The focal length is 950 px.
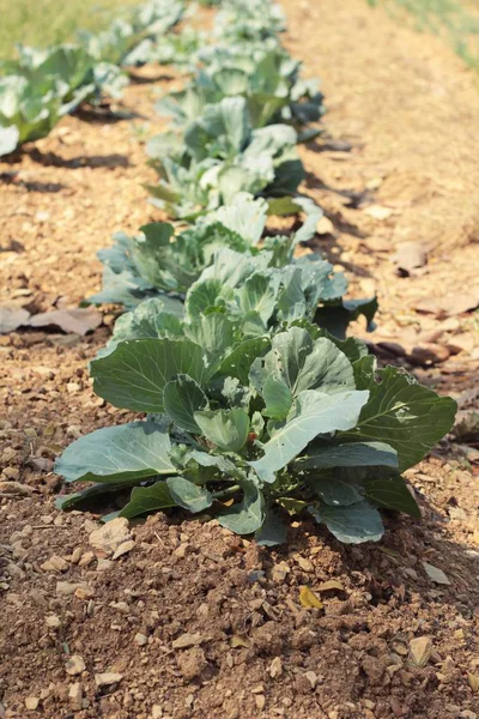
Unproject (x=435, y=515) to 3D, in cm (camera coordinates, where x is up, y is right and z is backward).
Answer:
(-49, 62, -300)

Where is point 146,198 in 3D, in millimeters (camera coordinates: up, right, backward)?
(909, -524, -5352)

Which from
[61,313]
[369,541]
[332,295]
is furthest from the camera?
[61,313]

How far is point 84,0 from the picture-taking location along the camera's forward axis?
10617 millimetres

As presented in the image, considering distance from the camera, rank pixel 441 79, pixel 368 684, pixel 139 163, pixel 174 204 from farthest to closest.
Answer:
pixel 441 79, pixel 139 163, pixel 174 204, pixel 368 684

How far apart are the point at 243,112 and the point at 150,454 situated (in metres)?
3.07

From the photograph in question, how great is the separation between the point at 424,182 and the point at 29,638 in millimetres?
4643

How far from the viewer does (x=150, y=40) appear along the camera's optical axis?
997 centimetres

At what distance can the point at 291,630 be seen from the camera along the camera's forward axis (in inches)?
88.3

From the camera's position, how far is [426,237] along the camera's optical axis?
5.43 m

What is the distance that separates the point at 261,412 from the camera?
2.60 meters

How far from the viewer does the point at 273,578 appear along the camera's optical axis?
7.84 feet

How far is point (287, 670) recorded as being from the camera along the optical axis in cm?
215

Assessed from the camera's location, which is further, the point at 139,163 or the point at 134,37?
the point at 134,37

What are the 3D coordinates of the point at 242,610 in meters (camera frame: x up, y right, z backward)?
(-0.60, 0.01, -2.25)

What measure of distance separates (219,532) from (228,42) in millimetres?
7536

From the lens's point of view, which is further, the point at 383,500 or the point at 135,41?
the point at 135,41

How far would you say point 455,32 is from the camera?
36.1ft

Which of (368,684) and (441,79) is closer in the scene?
(368,684)

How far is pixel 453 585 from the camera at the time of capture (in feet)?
8.70

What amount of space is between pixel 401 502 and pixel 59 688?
3.68 feet

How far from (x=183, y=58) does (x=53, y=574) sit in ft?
23.7

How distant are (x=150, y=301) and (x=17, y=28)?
6.35 meters
